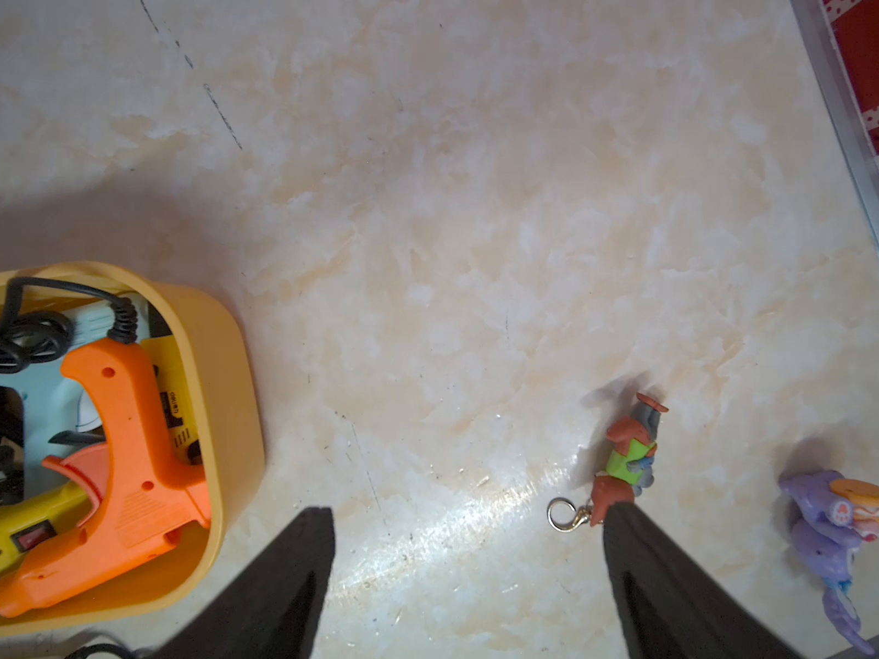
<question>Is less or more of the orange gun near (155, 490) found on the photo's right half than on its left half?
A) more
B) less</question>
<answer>B) less</answer>
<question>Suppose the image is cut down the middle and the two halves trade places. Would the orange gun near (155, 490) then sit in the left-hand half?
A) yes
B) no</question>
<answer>B) no</answer>
